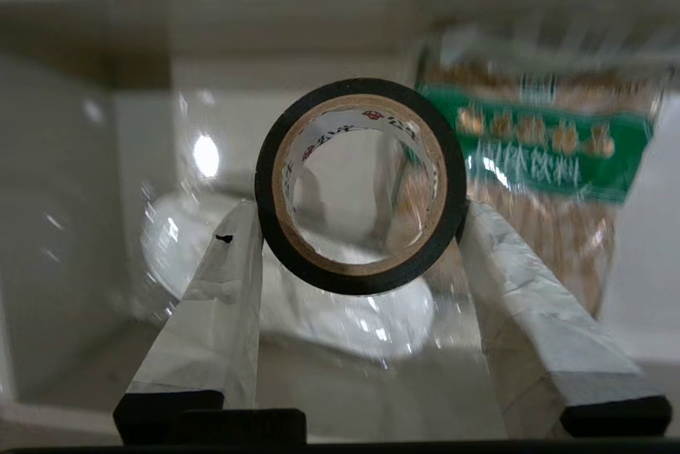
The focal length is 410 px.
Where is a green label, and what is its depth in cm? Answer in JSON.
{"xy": [544, 149], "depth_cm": 32.1}
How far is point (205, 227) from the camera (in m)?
0.37
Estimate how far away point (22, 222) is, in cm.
31.8
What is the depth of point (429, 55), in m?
0.33
